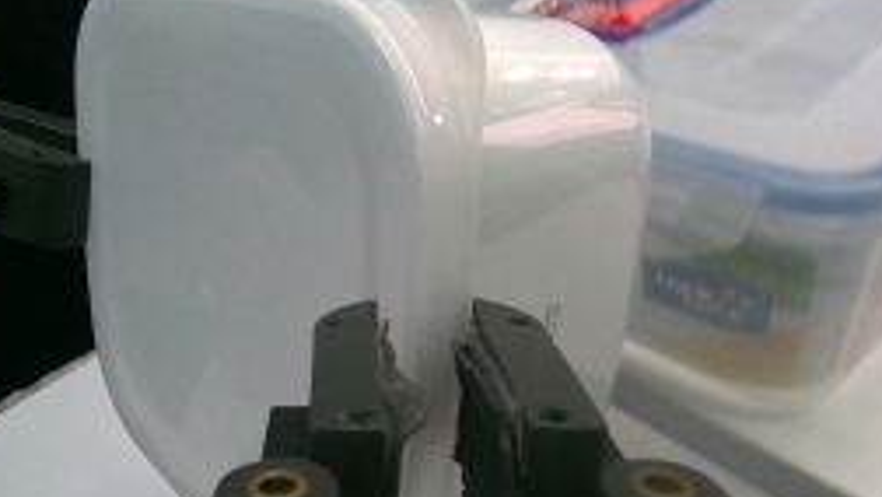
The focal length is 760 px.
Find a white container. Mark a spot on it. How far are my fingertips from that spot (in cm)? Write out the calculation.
Where the fingertips would meet: pixel (415, 365), depth ≈ 11.2 cm
White container: pixel (292, 120), depth ≈ 12.9 cm
Ahead = object depth - fingertip depth = 12.9 - 11.2 = 1.7 cm
Right of the fingertips ≈ -2.0 cm
Down from the fingertips ≈ -4.1 cm
Total distance = √(ahead² + right² + down²) = √(1.7² + (-2.0)² + (-4.1)²) = 4.9 cm
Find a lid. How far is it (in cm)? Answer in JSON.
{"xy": [817, 61], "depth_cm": 17.6}
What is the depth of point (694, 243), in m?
0.167
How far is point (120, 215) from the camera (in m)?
0.191
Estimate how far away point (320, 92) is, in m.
0.118
